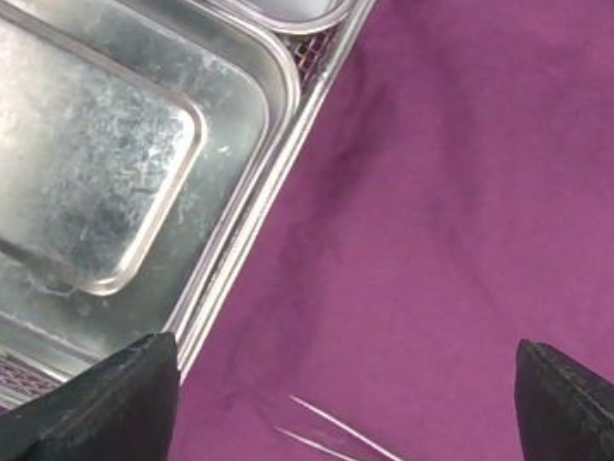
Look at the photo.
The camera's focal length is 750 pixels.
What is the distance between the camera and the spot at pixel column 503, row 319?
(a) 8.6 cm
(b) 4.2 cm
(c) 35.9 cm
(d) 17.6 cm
(c) 35.9 cm
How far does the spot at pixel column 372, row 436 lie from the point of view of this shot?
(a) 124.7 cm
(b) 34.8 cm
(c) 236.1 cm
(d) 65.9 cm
(b) 34.8 cm
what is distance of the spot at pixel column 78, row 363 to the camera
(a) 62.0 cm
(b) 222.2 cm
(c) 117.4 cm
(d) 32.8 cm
(d) 32.8 cm
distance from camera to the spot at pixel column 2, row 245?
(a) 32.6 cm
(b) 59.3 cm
(a) 32.6 cm
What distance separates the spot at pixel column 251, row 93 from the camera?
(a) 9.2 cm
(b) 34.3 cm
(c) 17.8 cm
(b) 34.3 cm
